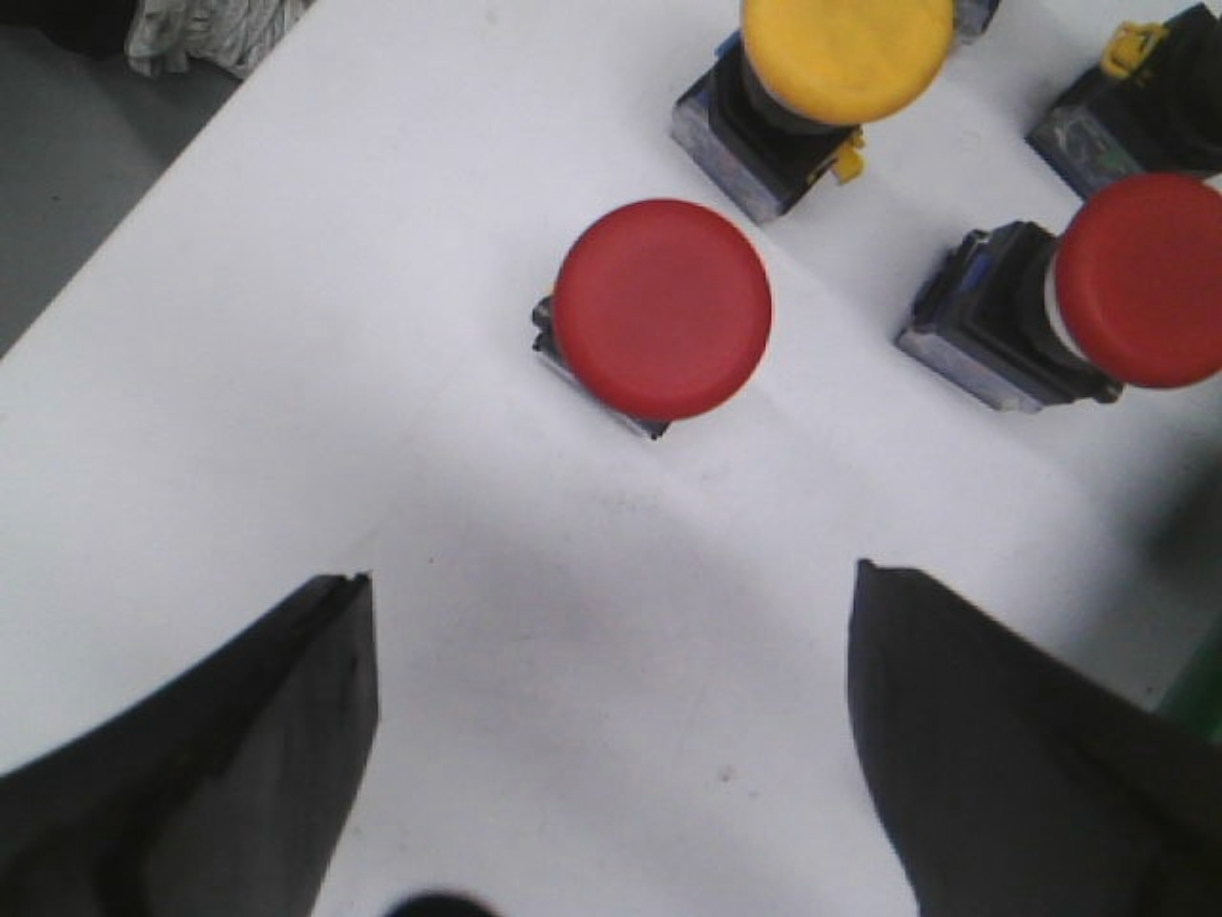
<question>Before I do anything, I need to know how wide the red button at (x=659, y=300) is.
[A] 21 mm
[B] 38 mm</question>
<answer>B</answer>
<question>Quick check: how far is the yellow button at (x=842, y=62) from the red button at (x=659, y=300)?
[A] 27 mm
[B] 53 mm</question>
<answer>B</answer>
